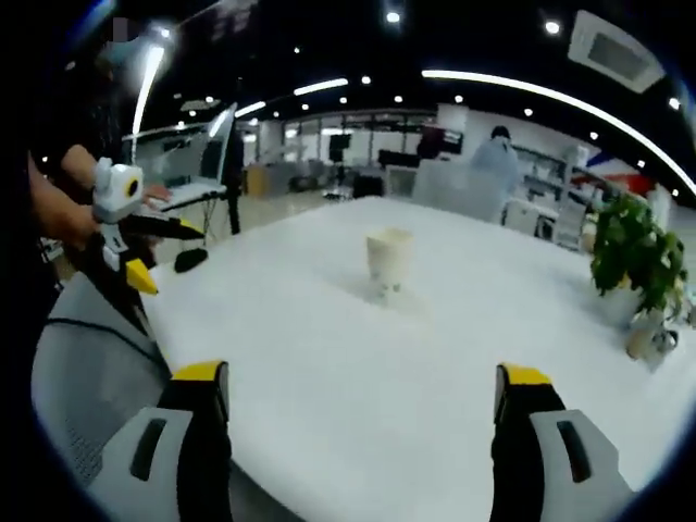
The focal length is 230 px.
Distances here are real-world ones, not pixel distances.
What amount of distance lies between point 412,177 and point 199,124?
5917mm

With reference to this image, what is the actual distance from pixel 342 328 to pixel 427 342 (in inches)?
4.85

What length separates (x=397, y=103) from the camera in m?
4.664

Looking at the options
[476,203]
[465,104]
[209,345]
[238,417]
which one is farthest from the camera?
[465,104]

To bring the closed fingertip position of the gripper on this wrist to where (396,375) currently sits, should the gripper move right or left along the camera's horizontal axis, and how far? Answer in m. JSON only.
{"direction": "right", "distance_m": 0.033}

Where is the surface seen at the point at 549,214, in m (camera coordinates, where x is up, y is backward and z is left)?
(0.570, -1.913, -2.181)

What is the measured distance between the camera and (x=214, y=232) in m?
2.899

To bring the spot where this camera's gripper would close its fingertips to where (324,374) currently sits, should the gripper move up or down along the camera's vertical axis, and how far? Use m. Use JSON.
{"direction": "down", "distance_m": 0.073}

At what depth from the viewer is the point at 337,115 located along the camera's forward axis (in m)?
5.136

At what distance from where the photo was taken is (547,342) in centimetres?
28.0

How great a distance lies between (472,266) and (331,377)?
0.447 meters

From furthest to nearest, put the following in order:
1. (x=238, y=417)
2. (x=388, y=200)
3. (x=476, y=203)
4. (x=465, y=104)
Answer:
(x=465, y=104), (x=388, y=200), (x=476, y=203), (x=238, y=417)

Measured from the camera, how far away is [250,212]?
3.774 m

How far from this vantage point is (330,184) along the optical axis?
5683 mm

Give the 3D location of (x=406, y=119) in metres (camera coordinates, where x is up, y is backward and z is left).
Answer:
(3.572, -4.749, -1.160)

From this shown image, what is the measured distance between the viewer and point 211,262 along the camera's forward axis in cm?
46.8

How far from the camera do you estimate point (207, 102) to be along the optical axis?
341.6 centimetres

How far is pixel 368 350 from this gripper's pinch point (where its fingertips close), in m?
0.165

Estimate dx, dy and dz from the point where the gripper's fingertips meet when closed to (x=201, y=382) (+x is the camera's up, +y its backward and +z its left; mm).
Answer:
(7, 60, 75)

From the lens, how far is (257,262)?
1.587 ft

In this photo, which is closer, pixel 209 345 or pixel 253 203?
pixel 209 345

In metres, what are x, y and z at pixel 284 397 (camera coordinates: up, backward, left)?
(-0.143, -0.208, 0.080)

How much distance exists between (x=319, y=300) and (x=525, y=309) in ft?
1.323

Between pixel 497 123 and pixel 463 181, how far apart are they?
14.366ft

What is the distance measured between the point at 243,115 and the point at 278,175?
80.17 inches

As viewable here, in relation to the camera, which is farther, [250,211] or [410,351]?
[250,211]

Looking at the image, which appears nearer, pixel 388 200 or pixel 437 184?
pixel 437 184
